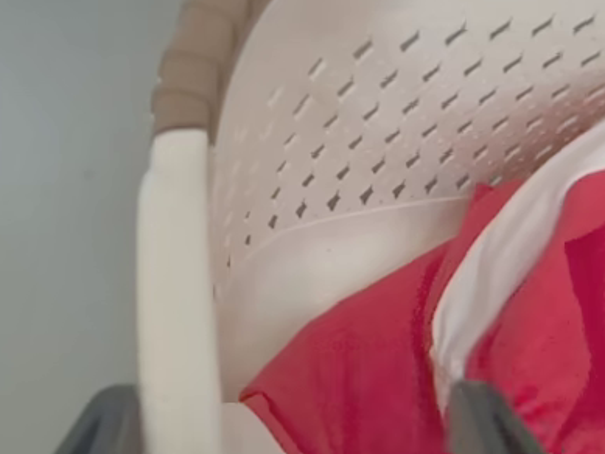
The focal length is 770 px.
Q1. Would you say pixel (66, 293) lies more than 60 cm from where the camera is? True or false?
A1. False

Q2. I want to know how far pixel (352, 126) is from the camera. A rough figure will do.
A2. 20 cm

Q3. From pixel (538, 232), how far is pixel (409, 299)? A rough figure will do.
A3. 4 cm

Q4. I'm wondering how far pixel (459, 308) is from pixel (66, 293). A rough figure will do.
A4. 15 cm

